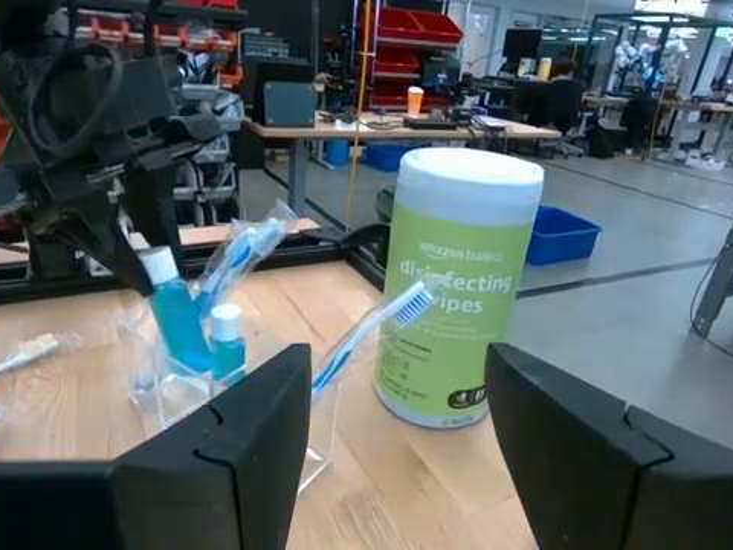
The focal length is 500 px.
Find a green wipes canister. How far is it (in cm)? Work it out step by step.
Position in the image: (452, 291)
Edge pixels: (385, 277), (514, 298)
Apparent span = √((514 - 385)² + (298 - 277)²) = 131 px
Real span ≈ 10.0 cm
Depth = focal length × real span / apparent span = 500 × 10.0 / 131 = 38.2 cm
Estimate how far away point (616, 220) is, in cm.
396.2
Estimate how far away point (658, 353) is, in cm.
217.2
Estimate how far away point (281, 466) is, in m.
0.079
